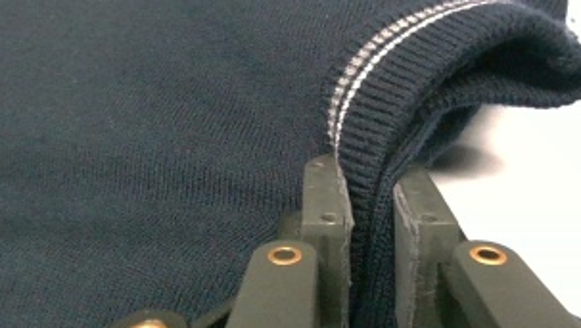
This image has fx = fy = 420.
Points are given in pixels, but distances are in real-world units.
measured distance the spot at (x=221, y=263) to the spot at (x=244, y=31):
3.1 inches
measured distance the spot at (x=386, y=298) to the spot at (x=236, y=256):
1.4 inches
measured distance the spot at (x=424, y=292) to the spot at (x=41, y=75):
6.2 inches
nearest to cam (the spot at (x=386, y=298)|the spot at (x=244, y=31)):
the spot at (x=386, y=298)
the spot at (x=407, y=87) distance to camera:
3.6 inches
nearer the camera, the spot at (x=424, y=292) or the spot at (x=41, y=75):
the spot at (x=424, y=292)
